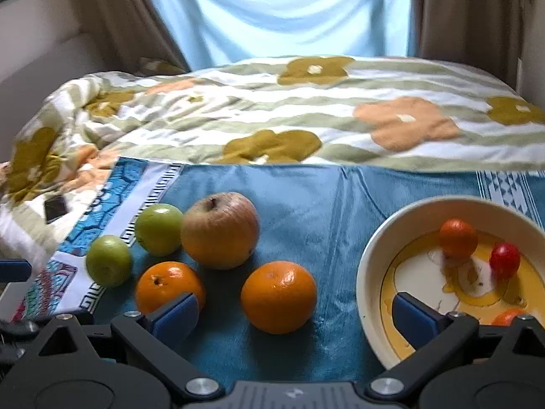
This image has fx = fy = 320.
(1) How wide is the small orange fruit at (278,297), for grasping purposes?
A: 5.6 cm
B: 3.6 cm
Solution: A: 5.6 cm
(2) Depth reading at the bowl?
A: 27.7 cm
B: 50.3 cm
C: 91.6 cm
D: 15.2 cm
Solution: A: 27.7 cm
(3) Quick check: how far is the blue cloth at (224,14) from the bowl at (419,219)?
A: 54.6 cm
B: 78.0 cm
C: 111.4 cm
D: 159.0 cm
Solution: D: 159.0 cm
